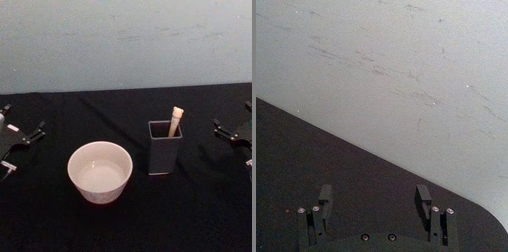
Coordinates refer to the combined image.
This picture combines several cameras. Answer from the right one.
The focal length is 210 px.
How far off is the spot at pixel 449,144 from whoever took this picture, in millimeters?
The camera is 414 millimeters from the spot at pixel 449,144.

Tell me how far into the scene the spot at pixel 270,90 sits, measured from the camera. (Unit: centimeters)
It's 45.5 centimeters away.

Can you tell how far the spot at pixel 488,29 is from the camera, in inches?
13.2 inches or so.

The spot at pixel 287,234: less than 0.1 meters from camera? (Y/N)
N

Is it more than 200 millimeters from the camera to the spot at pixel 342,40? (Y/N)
Y

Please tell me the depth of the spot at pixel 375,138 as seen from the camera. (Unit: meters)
I'd estimate 0.442 meters.

